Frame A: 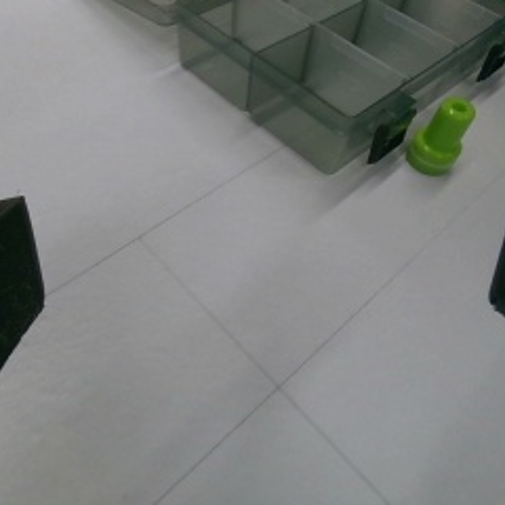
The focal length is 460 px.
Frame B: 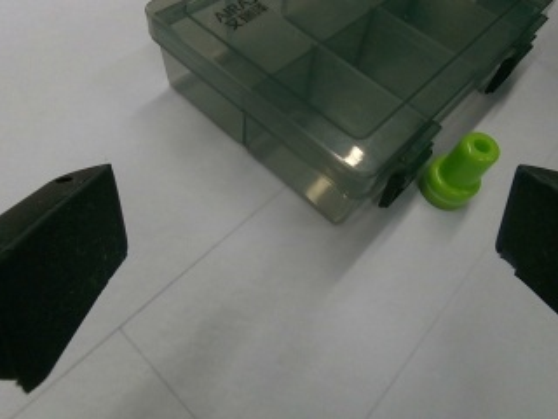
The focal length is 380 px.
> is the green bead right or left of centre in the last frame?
Right.
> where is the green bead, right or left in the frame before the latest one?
Right.
